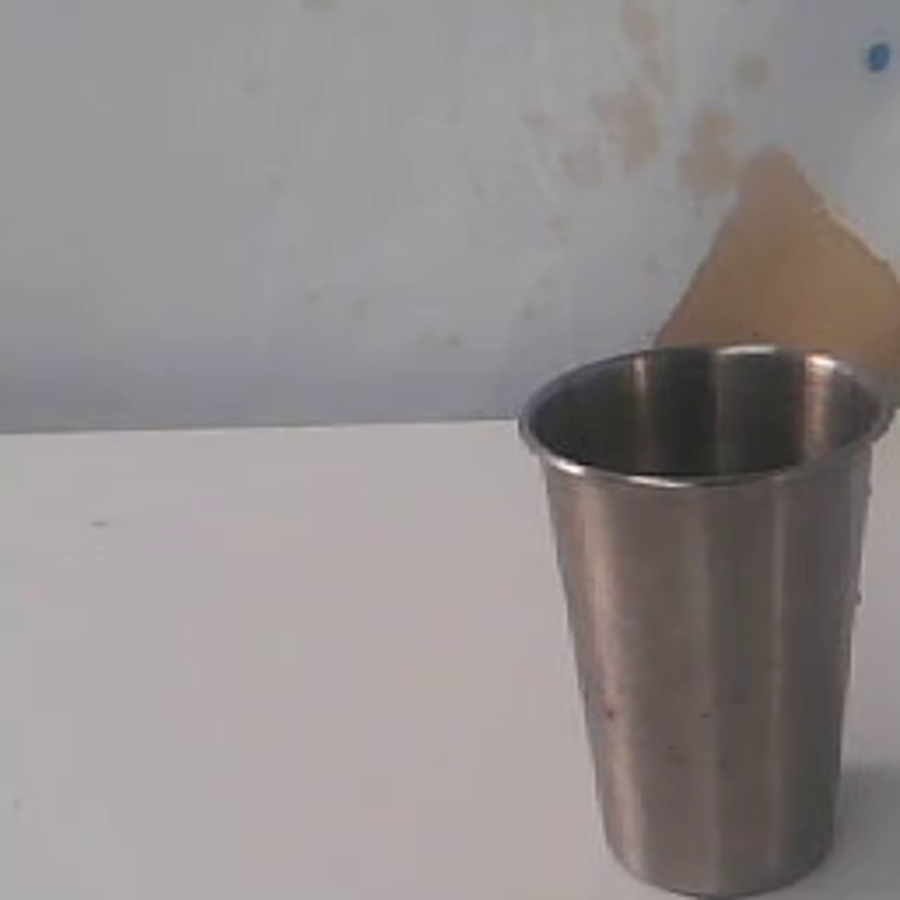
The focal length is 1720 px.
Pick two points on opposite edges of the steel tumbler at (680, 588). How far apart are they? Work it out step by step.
Physical size ~ 13.4 cm
Edge pixels: (640, 877), (715, 347)
Size in the image = sqrt((715 - 640)**2 + (877 - 347)**2) = 535 px
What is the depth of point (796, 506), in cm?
35.9
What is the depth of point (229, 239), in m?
0.75
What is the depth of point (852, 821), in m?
0.46
